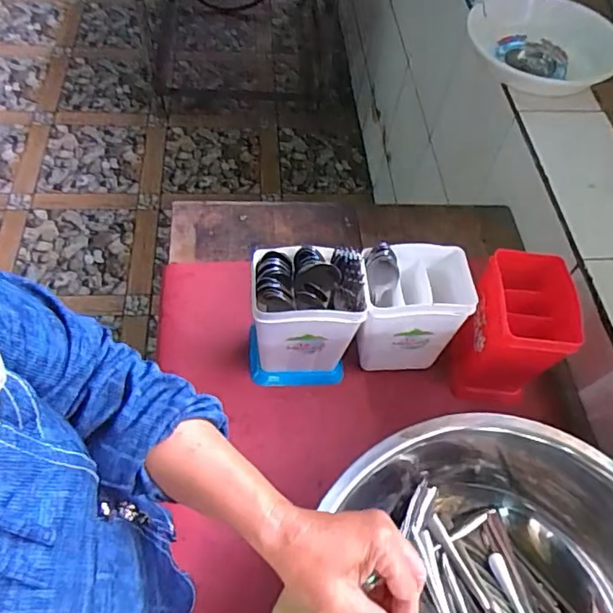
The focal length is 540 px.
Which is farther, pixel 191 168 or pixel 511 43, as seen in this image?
pixel 191 168

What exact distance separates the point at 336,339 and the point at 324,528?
295 millimetres

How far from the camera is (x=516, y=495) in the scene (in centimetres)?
57.6

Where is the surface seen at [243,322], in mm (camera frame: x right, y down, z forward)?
(-85, 22, 727)

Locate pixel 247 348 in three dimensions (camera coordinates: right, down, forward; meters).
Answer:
(-0.078, 0.056, 0.716)

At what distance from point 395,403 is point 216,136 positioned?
141.8cm

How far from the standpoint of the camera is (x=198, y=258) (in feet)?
2.59

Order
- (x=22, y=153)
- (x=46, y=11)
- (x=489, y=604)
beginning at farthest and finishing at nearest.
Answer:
(x=46, y=11)
(x=22, y=153)
(x=489, y=604)

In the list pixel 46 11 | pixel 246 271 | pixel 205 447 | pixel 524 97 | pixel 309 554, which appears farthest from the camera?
pixel 46 11

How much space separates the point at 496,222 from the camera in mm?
854

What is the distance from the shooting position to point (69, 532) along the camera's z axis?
0.28 metres

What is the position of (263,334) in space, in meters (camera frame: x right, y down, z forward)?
(-0.047, 0.030, 0.585)

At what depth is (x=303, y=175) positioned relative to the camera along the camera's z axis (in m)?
1.82

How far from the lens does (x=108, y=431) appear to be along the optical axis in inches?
13.99

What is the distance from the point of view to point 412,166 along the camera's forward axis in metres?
1.81

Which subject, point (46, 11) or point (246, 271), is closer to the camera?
point (246, 271)

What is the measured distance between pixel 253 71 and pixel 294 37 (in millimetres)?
201

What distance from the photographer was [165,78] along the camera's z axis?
191.9 centimetres

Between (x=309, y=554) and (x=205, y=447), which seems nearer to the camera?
(x=309, y=554)

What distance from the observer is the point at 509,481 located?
57.2cm

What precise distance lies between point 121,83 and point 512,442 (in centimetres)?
187.6

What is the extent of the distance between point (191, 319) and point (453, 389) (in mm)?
359

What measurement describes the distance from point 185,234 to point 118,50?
157.4 centimetres
